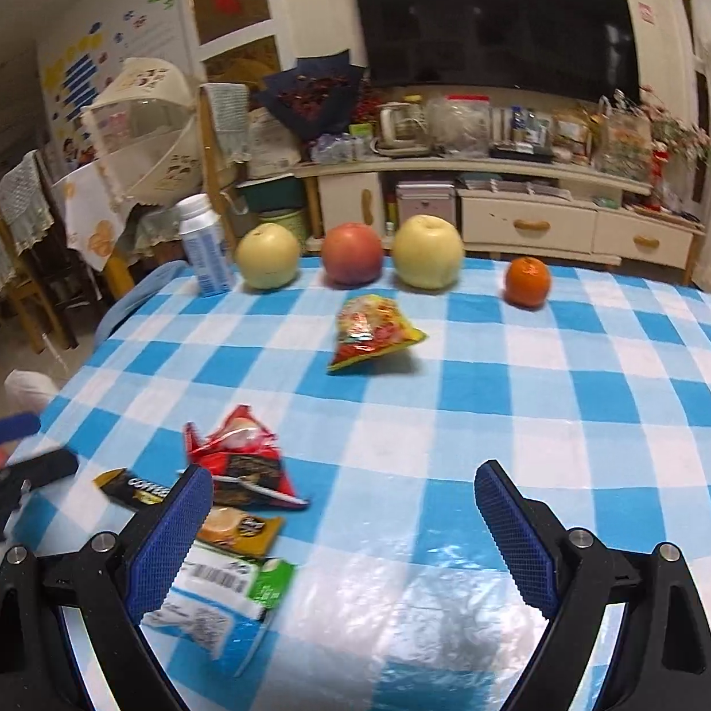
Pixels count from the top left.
Ignore everything else; how wide is the red apple? Use a full sentence.
The span of the red apple from edge to edge is 7.1 cm.
How far into the scene is the white bottle, counting from the camera? Use a full sentence.
Along the camera's viewing axis, the white bottle is 40.1 cm out.
distance from the white bottle located at column 204, row 244 to the red apple located at column 352, row 253? Use a full sentence.
From the white bottle to the red apple it is 19.0 cm.
